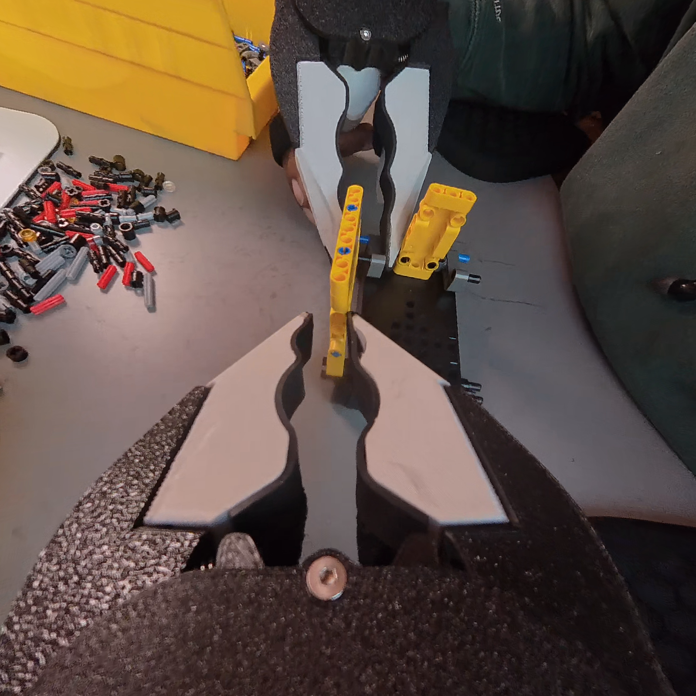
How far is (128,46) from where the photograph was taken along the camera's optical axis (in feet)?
0.723

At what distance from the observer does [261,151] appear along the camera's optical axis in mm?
291

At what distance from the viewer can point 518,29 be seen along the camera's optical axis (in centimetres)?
28.3

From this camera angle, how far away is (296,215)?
10.27 inches

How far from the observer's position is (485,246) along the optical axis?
0.282 m

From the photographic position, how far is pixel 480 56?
285mm

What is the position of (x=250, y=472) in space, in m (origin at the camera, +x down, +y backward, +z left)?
(0.026, -0.071, 0.020)

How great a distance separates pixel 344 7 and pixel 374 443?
0.211 meters

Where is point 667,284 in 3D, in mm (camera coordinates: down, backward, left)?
(-38, -219, -191)

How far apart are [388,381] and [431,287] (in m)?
0.129

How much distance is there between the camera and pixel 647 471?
8.12 inches

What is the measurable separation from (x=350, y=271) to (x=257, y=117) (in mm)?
176

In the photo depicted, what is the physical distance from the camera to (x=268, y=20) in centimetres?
35.3

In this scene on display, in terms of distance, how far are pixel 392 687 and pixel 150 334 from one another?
0.644ft

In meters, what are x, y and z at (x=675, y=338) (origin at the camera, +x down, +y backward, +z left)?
(-0.005, -0.213, -0.191)

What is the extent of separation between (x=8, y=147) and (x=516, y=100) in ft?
1.330

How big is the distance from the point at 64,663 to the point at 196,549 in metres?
0.019

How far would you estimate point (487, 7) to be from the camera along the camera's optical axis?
0.266m
